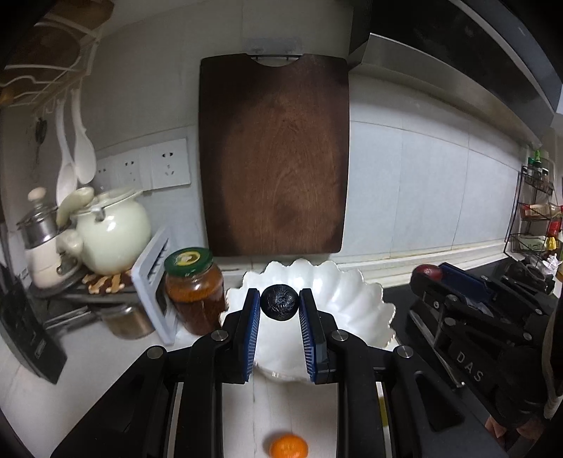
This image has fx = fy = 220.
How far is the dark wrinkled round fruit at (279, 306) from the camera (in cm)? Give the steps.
Actual size ≈ 2.1 cm
Edge pixels: (279, 284), (279, 321)
Size in the image = 321 − 284 = 37 px
Depth = focal length × actual size / size in the image = 220 × 2.1 / 37 = 12.5 cm
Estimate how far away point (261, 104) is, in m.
0.311
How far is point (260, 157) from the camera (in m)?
0.350
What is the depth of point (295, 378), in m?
0.220
